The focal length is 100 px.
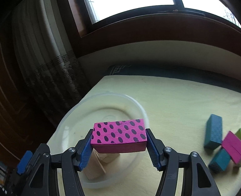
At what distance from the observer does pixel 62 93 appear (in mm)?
538

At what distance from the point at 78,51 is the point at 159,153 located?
0.606 metres

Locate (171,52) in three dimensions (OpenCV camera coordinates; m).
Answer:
(0.195, -0.179, 0.304)

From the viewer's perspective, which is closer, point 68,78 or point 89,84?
point 68,78

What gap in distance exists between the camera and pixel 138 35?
32.4cm

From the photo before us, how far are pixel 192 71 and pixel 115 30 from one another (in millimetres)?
352

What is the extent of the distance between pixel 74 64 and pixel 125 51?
1.015 ft

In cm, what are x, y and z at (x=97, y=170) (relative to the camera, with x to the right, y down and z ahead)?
(-3.8, 11.8, 12.0)

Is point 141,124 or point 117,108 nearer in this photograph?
point 141,124

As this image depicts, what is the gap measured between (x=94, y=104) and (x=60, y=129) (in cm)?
12.1

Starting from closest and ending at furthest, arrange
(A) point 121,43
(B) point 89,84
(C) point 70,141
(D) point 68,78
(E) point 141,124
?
1. (E) point 141,124
2. (C) point 70,141
3. (A) point 121,43
4. (D) point 68,78
5. (B) point 89,84

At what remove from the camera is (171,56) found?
0.313m

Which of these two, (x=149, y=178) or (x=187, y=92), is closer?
(x=149, y=178)

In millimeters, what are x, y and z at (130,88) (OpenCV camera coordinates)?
(32, -29, 296)

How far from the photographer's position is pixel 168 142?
0.473 feet

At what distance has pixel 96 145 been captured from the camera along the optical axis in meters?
0.089

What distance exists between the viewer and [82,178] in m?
0.116

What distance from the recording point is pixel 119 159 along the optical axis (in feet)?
0.475

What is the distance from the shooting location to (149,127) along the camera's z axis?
0.594ft

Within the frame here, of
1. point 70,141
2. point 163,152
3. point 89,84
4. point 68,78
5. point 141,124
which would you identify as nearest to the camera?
point 163,152

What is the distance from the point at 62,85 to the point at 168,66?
1.918 ft

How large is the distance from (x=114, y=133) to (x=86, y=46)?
0.512m

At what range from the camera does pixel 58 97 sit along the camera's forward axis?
1.746ft
